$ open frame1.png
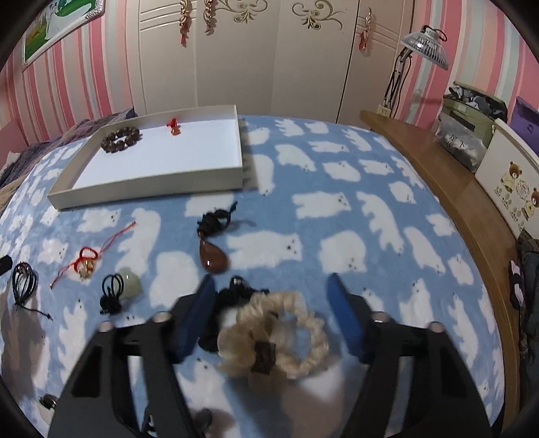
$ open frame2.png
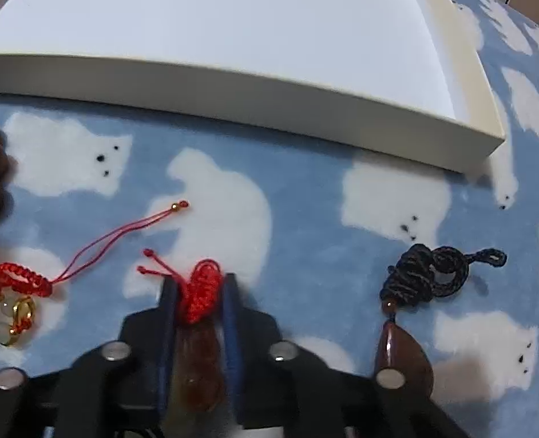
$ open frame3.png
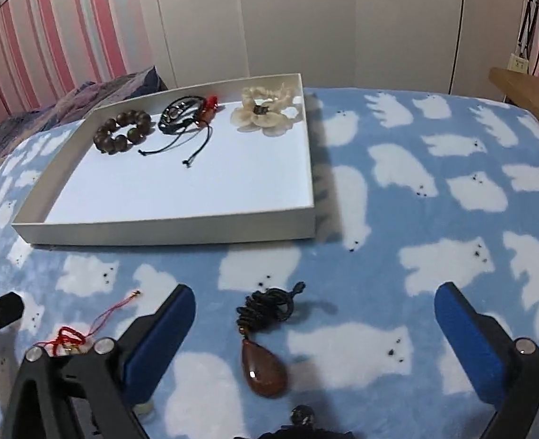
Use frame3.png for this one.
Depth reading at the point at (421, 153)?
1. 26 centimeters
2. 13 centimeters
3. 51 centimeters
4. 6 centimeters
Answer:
1
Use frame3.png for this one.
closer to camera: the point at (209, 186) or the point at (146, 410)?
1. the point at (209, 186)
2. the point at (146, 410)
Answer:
2
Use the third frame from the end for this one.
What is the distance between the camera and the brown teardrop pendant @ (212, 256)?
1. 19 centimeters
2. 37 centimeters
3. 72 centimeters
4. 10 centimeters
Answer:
1
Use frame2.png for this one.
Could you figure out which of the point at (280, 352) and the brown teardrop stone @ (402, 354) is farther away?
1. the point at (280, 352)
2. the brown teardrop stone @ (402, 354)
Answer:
2
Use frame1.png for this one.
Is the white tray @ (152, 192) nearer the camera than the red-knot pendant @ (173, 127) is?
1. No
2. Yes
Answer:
2
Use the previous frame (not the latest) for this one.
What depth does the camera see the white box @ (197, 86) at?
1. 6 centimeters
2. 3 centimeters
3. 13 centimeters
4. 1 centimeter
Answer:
3
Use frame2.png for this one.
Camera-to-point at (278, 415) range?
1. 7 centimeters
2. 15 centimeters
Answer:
1
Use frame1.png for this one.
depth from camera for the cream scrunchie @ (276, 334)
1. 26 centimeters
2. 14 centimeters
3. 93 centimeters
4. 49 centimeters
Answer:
2
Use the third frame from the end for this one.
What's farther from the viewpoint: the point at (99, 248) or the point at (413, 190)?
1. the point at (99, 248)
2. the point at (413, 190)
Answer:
2
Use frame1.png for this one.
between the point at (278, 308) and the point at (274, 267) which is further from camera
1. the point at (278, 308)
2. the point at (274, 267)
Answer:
2
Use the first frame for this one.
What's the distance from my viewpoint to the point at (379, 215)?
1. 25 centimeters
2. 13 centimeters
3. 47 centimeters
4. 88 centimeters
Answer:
1
